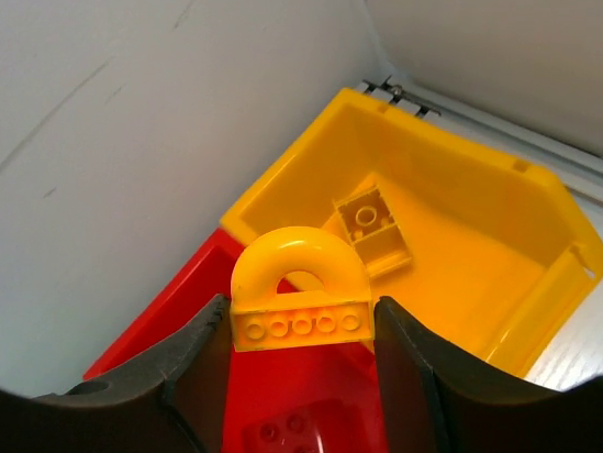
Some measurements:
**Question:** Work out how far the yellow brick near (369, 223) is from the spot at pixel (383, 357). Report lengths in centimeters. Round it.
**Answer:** Straight line: 15 cm.

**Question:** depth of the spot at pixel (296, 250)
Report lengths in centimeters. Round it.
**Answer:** It's roughly 14 cm from the lens.

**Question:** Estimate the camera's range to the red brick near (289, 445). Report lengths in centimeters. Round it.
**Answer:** It's about 23 cm away.

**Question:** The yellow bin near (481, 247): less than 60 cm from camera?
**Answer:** Yes.

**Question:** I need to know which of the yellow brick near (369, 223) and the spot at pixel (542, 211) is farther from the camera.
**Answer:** I'd go with the yellow brick near (369, 223).

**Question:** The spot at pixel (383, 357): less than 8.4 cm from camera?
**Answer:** No.

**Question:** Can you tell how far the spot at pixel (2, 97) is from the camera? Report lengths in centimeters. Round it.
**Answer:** Depth: 24 cm.

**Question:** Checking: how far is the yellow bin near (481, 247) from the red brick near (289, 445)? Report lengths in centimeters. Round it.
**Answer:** Best guess: 17 cm.

